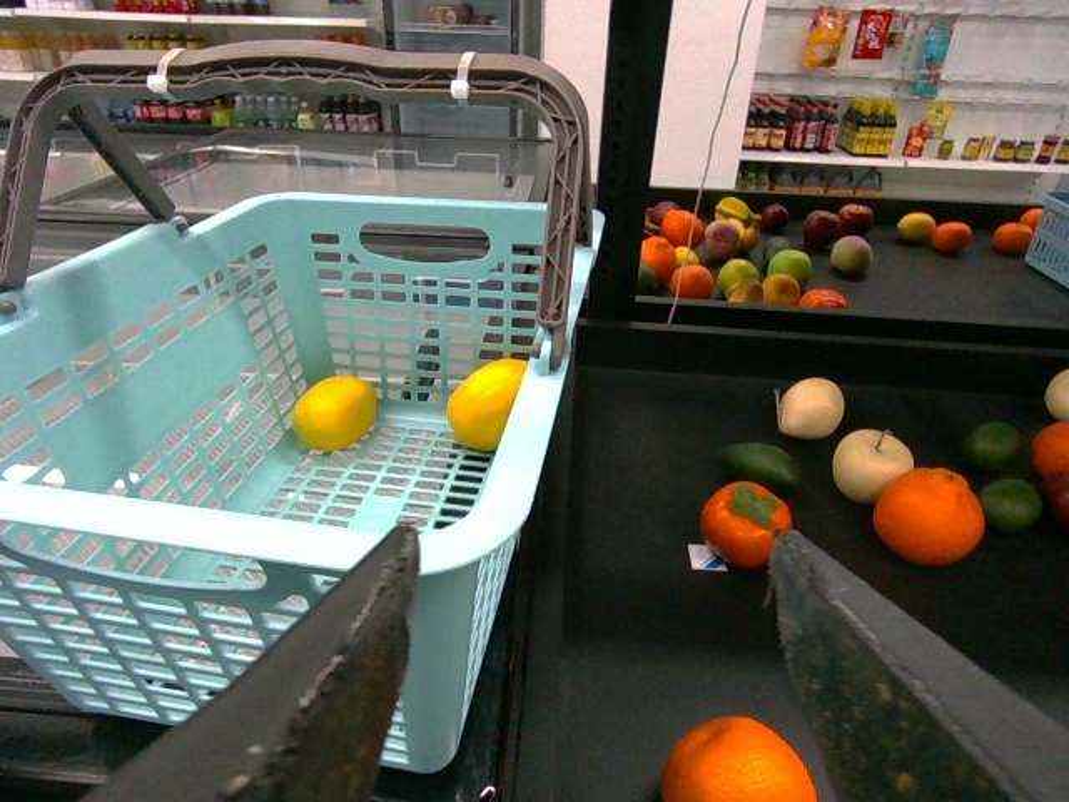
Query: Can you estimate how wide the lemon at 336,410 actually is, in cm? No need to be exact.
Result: Somewhere near 6 cm.
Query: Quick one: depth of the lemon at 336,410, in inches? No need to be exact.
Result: It's about 21 in away.
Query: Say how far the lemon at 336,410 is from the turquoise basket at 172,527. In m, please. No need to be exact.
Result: Straight line: 0.33 m.
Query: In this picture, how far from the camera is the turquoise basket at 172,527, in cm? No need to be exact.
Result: Maybe 20 cm.
